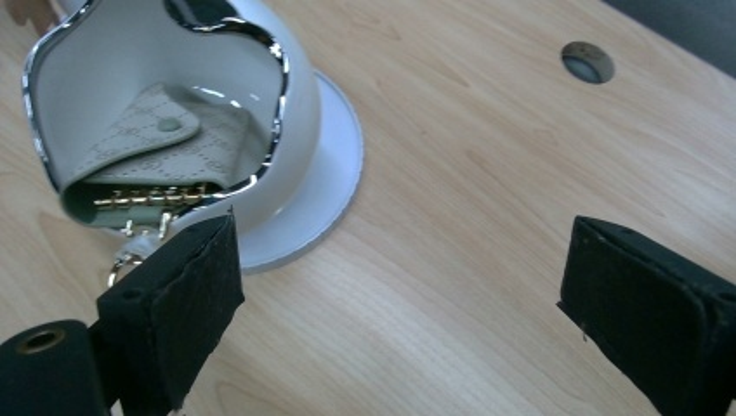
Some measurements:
the patterned grey key pouch grasp width: 6.2 cm
the patterned grey key pouch distance to camera: 16.5 cm
